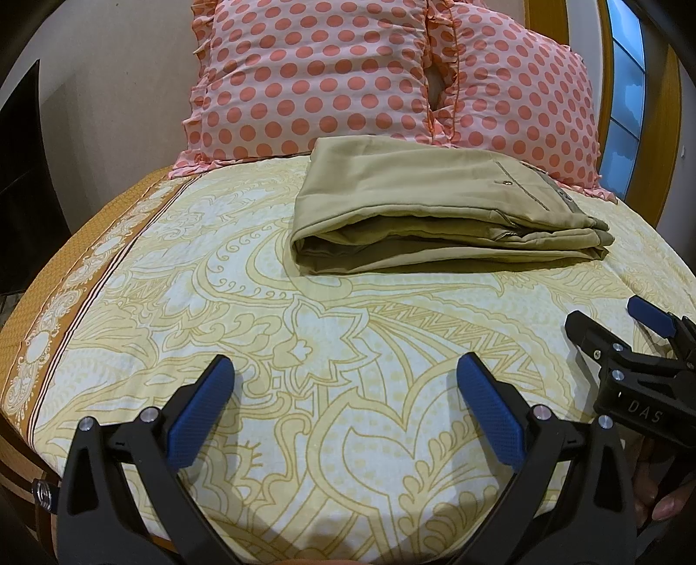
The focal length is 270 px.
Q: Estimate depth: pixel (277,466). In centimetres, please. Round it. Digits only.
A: 8
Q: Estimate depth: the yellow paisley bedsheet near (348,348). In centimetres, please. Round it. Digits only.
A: 13
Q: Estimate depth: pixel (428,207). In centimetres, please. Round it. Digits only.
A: 16
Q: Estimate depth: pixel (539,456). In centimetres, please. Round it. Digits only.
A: 4
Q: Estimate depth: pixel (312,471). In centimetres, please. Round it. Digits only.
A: 8
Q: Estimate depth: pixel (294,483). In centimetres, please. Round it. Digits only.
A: 8
